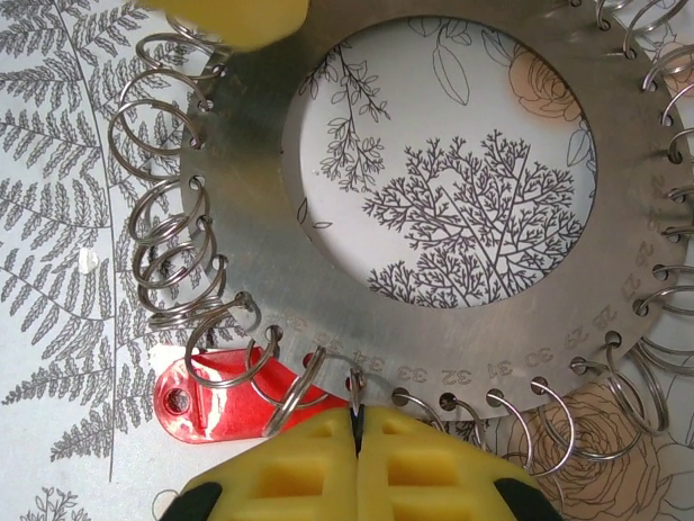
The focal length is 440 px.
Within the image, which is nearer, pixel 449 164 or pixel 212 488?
pixel 212 488

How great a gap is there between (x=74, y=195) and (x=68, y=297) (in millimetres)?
29

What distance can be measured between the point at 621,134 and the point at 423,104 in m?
0.06

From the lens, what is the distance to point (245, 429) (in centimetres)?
10.9

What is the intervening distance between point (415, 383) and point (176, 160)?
3.55 inches

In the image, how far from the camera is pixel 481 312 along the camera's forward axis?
11.3cm

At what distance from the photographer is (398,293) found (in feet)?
0.39

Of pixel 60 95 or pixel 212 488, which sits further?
pixel 60 95

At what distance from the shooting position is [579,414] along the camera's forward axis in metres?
0.11

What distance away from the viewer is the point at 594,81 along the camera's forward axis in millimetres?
128

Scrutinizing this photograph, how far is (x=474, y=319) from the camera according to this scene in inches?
4.43

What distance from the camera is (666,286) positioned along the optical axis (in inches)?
4.51

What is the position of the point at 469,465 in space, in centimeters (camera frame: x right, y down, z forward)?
(1.9, 3.2, 6.7)

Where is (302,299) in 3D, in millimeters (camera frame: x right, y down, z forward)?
(-12, 10, 114)

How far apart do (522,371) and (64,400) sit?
0.12 meters

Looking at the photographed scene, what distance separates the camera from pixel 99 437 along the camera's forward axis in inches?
4.36
